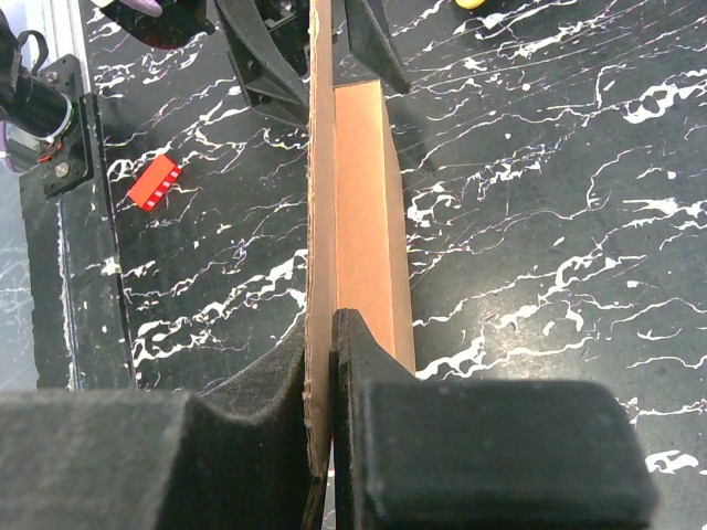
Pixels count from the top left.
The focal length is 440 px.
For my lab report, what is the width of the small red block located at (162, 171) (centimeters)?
3.3

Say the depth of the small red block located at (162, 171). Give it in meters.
0.465

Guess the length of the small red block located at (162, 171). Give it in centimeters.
5.9

